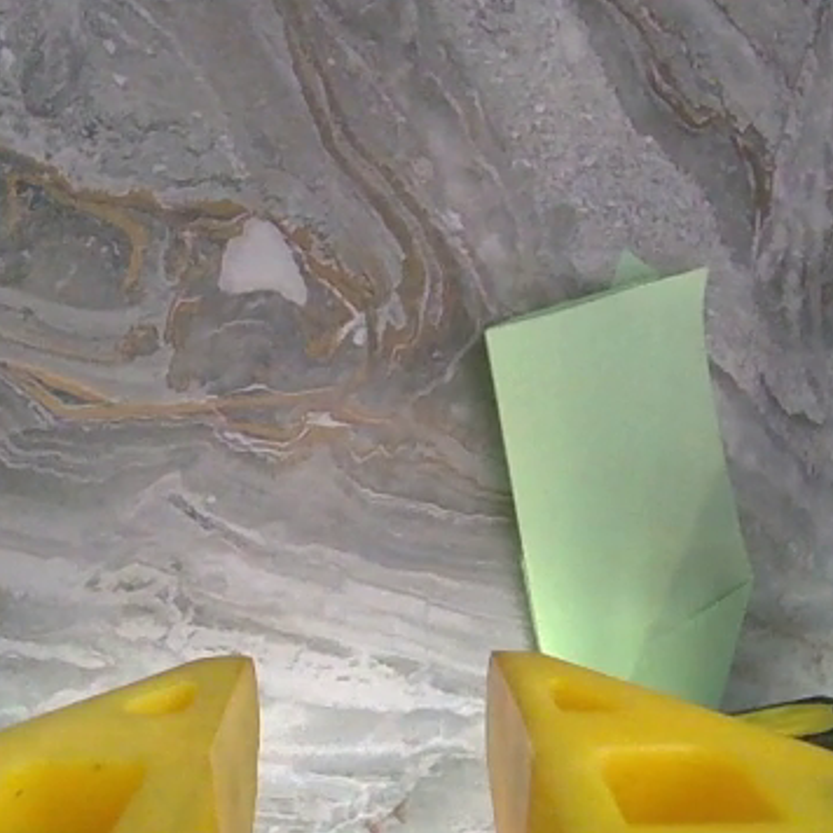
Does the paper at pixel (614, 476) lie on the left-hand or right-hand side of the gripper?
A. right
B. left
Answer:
A. right
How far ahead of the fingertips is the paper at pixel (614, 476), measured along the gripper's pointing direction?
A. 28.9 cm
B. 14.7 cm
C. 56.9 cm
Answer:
B. 14.7 cm
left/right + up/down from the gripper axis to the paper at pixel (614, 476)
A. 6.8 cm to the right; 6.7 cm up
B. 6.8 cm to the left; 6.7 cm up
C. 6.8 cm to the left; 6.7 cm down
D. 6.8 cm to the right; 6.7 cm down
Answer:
D. 6.8 cm to the right; 6.7 cm down
